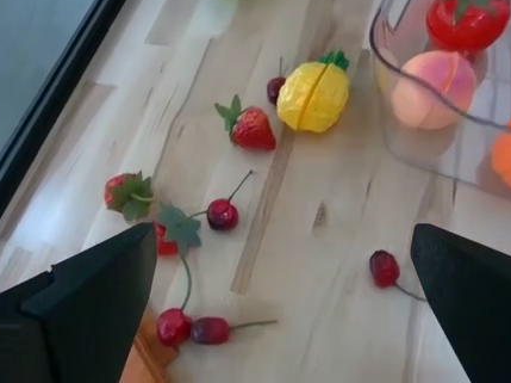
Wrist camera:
Q: Could a hand that only just wraps around the yellow fruit located at column 312, row 100 manage to wrap around the red fruit located at column 174, row 322?
A: yes
Q: Camera's view: is leftward or rightward the way to push the red fruit located at column 174, row 322 so it ends up touching the yellow fruit located at column 312, row 100?
A: rightward
Q: Were the wrist camera rolled upside down about its lens axis, would the yellow fruit located at column 312, row 100 show up to the left or right of the red fruit located at column 174, row 322?
A: left
Q: Compared with the yellow fruit located at column 312, row 100, is the red fruit located at column 174, row 322 the object that calls for a wider grip from the robot hand?
A: no
